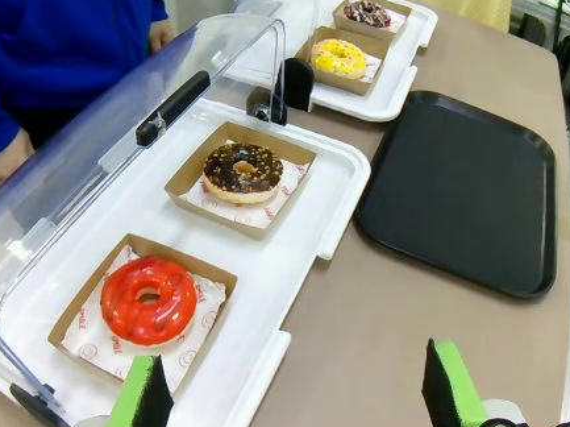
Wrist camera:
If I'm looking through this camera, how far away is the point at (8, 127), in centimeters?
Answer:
60.7
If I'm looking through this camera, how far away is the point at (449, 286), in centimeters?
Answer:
50.8
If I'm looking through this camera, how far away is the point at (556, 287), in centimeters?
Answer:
51.6
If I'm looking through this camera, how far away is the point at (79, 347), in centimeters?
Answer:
41.8
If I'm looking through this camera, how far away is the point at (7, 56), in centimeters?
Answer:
55.6
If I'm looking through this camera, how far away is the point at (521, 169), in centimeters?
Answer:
65.7
